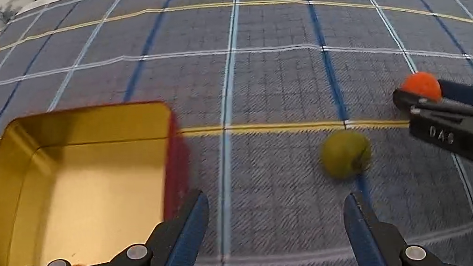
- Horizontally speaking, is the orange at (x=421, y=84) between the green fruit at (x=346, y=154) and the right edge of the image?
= yes
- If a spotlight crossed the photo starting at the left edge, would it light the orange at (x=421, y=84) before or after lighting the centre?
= after
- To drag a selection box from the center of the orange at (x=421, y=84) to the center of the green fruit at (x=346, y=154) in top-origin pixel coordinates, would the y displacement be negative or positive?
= positive
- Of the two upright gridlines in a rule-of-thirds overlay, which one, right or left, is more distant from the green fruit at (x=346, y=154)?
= left
